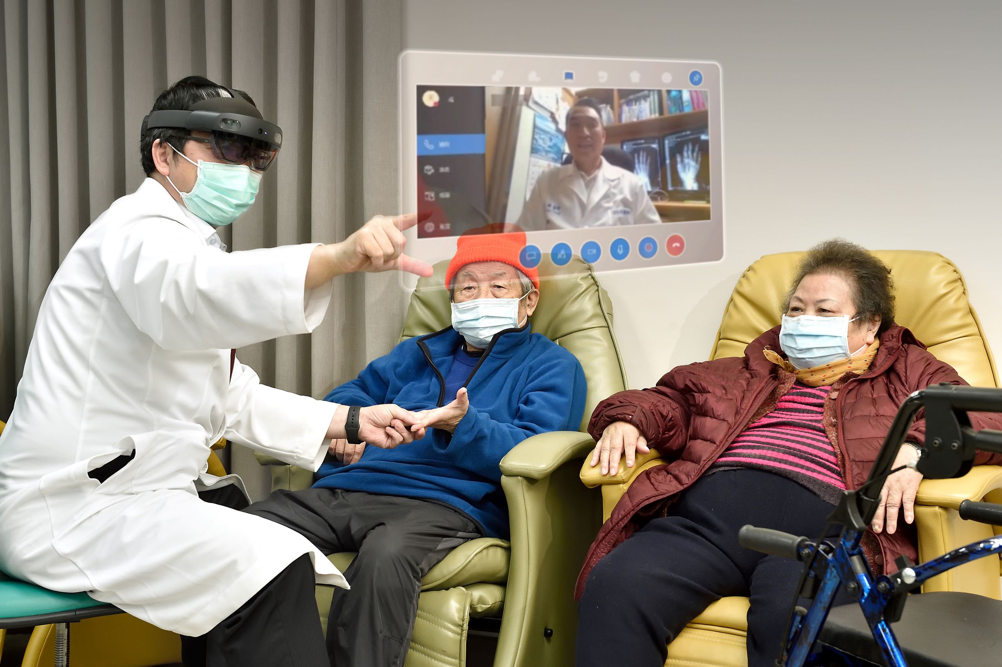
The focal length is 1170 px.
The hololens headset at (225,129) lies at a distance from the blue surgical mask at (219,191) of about 0.1 m.
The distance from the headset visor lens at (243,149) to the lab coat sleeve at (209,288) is 0.4 m.
